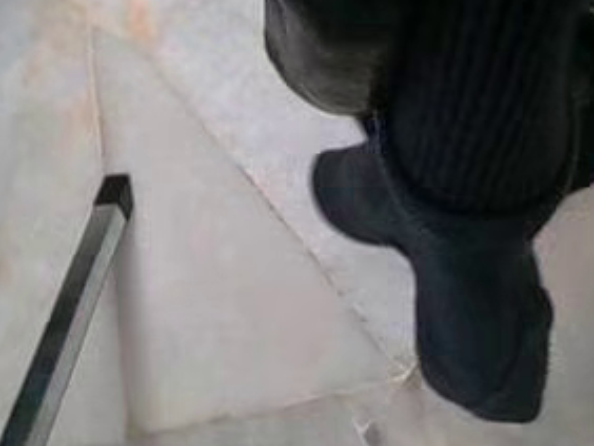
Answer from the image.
(1) What's the distance to the point at (357, 325) from the camera position? Roughly is fine.
Solution: about 63 centimetres
(2) please estimate depth for the point at (222, 181)
Roughly is fine.
Solution: about 64 centimetres
(3) Identify the one closer to the camera: the point at (24, 409) or the point at (144, 442).
Solution: the point at (24, 409)
